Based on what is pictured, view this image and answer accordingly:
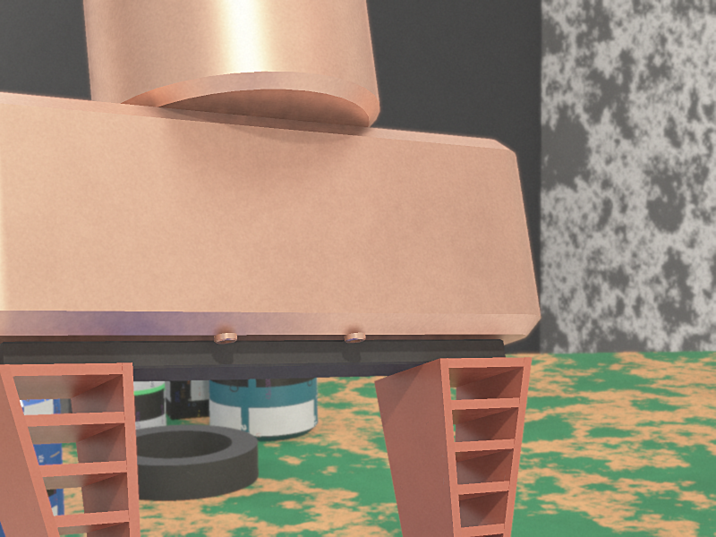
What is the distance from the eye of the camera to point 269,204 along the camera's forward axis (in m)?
0.321

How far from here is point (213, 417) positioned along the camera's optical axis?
1096 mm

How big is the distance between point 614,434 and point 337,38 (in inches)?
32.01

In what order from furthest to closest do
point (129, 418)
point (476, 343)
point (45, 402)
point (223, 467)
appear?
point (223, 467)
point (45, 402)
point (476, 343)
point (129, 418)

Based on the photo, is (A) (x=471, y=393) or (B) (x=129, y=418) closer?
(B) (x=129, y=418)

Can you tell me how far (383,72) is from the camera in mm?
4430

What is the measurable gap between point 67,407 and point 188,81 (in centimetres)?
86.9

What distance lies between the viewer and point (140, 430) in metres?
1.023

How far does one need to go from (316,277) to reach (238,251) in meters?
0.020

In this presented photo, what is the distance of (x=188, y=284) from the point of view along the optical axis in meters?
0.304

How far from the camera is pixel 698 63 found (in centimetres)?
411.8

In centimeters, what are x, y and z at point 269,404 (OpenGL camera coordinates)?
(-6.7, -10.3, -107.2)

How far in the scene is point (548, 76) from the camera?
4716 mm

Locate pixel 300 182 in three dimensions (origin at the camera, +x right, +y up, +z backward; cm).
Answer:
(-1.3, 2.0, -32.7)

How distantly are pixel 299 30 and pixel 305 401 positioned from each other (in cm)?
78.7

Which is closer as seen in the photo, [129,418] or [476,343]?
[129,418]

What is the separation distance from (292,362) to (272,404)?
75.3cm

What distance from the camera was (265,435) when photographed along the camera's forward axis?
1.074 metres

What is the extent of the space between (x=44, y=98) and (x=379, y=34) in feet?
13.672

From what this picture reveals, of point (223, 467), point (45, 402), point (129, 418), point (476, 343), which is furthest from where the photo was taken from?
point (223, 467)

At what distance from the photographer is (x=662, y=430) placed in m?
1.100

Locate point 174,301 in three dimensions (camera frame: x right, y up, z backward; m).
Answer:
(-0.039, -0.007, -0.301)
